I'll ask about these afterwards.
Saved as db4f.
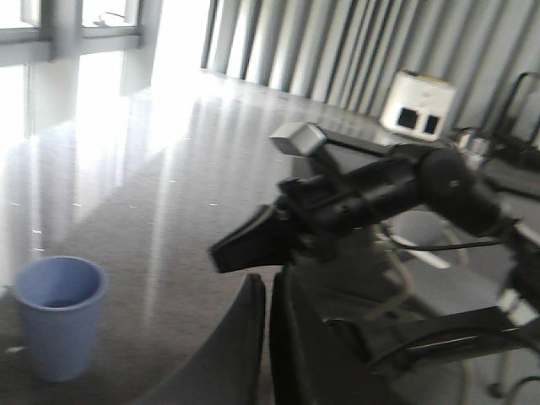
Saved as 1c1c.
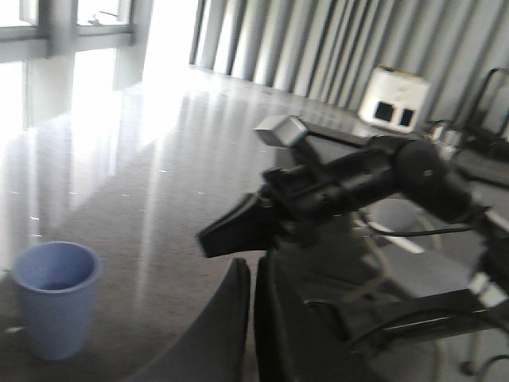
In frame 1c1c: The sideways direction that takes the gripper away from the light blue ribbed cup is right.
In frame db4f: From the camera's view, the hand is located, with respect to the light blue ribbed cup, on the right.
